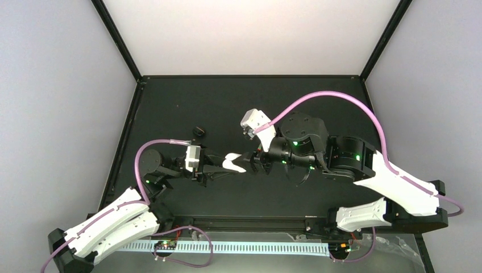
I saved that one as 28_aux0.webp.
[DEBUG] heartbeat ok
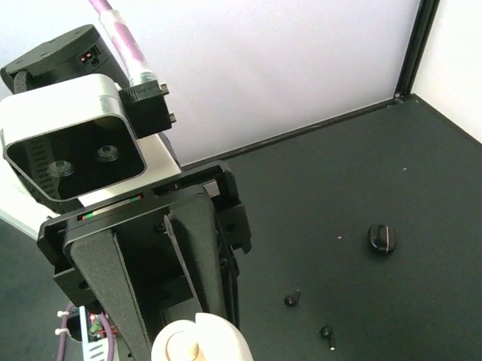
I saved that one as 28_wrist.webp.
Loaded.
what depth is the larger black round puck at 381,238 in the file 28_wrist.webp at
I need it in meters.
0.586 m

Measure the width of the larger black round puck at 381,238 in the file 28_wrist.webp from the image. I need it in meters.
0.045 m

